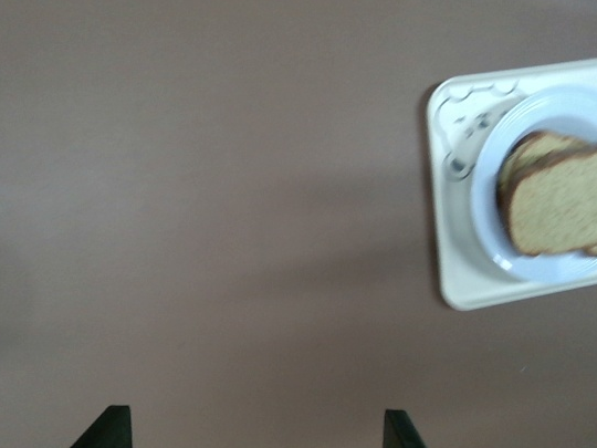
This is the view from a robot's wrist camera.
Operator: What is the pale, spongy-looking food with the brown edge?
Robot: Sliced bread
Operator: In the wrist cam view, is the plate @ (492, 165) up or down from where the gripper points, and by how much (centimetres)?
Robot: up: 14.9cm
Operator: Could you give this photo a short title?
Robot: A Snack at the Table's Edge
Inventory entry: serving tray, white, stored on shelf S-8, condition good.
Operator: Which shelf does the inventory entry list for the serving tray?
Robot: S-8
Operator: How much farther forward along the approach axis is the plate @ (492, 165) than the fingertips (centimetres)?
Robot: ~32.1cm
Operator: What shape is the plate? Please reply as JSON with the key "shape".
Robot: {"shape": "round"}
